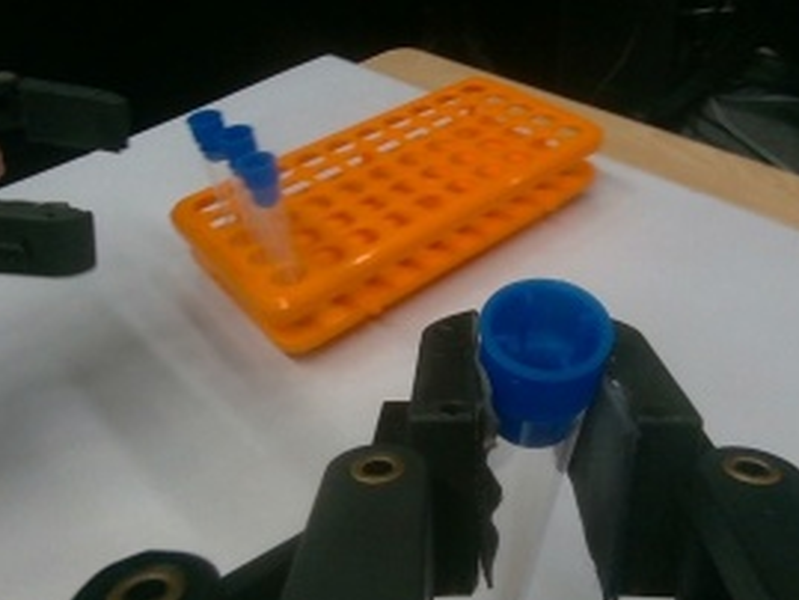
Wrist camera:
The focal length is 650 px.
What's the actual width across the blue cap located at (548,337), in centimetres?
1.6 centimetres

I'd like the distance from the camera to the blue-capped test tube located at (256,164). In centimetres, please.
I'd say 27.4 centimetres.

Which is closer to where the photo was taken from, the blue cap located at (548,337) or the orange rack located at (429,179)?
It looks like the blue cap is nearer.

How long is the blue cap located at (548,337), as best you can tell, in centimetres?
2.3 centimetres, roughly.

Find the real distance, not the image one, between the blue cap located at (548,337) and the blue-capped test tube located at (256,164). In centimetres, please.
I get 21.8 centimetres.

